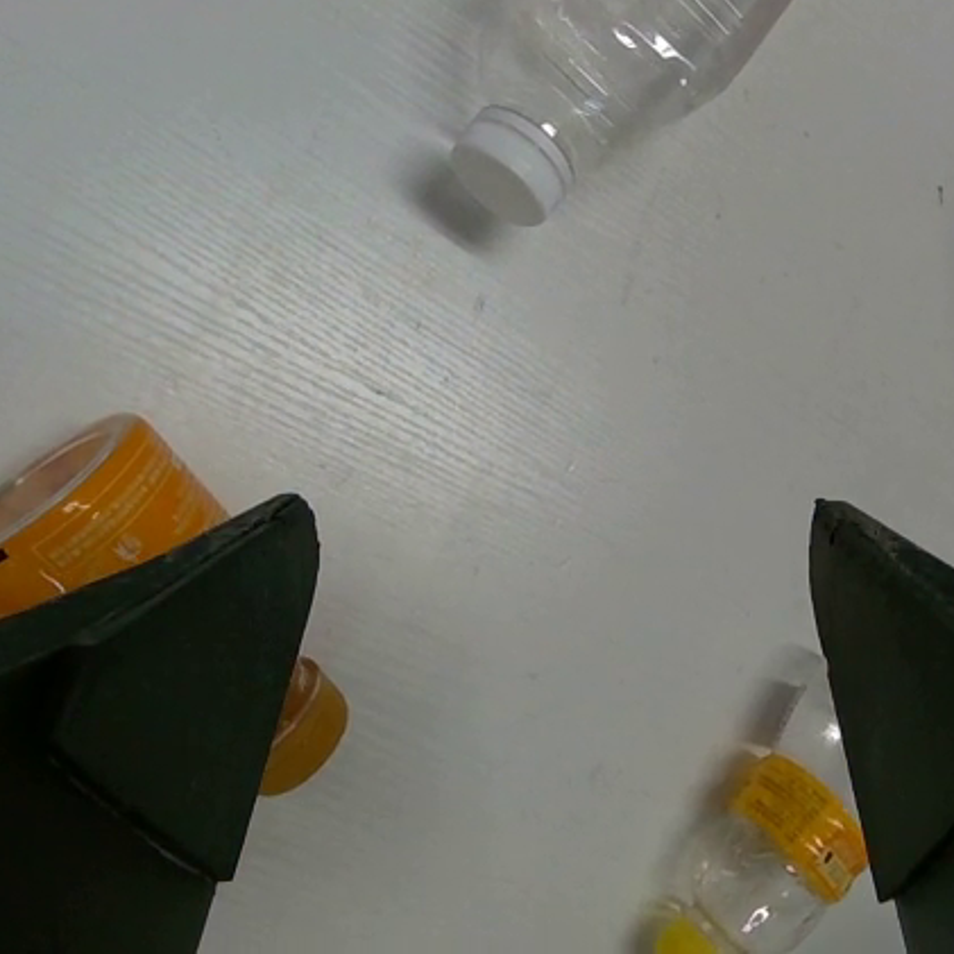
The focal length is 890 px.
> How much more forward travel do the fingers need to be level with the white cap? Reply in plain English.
Something like 165 millimeters.
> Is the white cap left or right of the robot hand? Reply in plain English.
left
